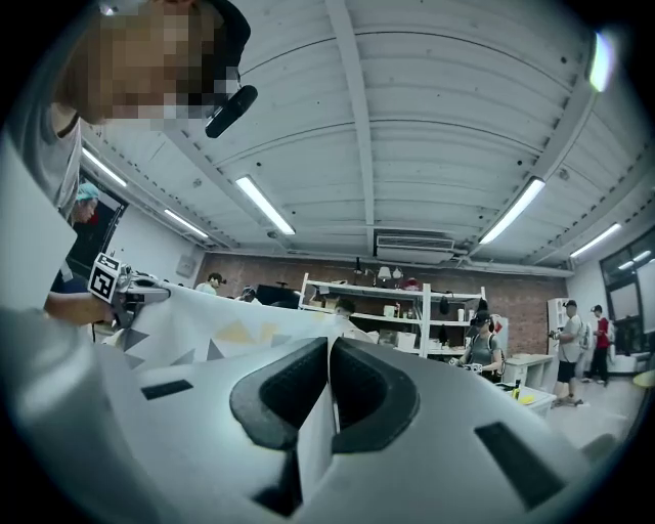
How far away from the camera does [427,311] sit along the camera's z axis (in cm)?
199.3

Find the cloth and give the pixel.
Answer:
(221,322)

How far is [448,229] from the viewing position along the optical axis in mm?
1990

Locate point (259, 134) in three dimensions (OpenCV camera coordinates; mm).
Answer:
(-722, -1365, 1288)

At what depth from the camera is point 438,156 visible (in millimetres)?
1164

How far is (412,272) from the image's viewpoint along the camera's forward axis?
112.42 inches

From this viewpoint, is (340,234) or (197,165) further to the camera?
(340,234)

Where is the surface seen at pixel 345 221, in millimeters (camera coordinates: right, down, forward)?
(301, -689, 2525)

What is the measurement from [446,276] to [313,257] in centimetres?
286.4

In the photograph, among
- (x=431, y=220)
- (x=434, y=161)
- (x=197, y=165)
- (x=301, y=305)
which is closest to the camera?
(x=434, y=161)

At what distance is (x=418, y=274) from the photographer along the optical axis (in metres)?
2.813

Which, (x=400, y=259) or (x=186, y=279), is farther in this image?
(x=186, y=279)

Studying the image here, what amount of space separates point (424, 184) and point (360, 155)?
35.65 inches

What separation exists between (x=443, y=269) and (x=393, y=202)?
1.897m

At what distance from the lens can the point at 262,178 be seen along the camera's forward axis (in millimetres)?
1906

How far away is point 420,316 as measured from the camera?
2.321 meters

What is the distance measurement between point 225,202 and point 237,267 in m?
2.180

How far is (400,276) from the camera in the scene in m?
2.375
